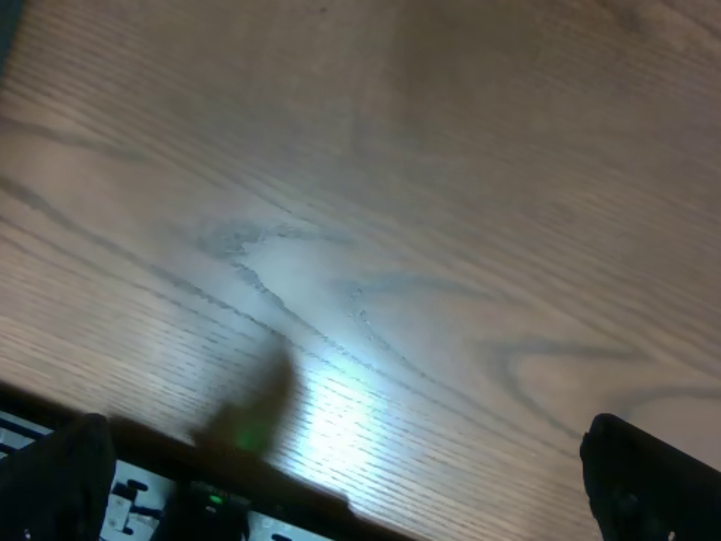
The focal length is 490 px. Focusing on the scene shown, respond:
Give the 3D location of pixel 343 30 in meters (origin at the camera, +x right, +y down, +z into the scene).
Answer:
(-0.011, -0.149, 0.301)

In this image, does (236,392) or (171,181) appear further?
(236,392)

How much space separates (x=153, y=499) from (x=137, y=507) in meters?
0.012

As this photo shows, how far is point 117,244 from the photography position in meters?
0.334

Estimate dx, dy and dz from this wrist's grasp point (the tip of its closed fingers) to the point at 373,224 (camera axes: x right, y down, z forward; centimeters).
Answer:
(1.3, -6.5, 23.3)

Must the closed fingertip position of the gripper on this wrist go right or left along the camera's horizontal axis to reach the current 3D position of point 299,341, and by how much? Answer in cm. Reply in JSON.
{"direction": "left", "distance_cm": 3.9}

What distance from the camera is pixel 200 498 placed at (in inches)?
13.75

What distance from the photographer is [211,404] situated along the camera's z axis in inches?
14.19

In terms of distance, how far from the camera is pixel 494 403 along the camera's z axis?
357mm

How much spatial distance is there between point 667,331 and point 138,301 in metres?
0.371

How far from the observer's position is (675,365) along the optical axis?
1.140ft

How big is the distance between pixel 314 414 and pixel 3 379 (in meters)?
0.239

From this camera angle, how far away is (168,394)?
359mm

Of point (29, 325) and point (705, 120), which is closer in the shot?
point (705, 120)

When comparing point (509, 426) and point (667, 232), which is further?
point (509, 426)

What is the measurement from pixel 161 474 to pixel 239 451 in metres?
0.057

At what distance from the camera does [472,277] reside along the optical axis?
33.6 cm

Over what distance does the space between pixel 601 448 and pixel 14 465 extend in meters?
0.097

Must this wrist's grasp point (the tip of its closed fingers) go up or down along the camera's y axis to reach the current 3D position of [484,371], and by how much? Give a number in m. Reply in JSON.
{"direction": "down", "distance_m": 0.038}

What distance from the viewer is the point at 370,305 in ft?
1.120

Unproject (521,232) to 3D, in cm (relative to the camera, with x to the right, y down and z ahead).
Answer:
(10.7, -2.5, 32.8)

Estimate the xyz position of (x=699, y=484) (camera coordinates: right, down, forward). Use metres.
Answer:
(0.047, 0.030, 0.069)

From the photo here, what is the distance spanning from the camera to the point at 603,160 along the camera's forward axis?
0.317m

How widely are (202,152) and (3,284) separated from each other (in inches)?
7.04

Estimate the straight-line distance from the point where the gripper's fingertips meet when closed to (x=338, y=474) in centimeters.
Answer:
30.2
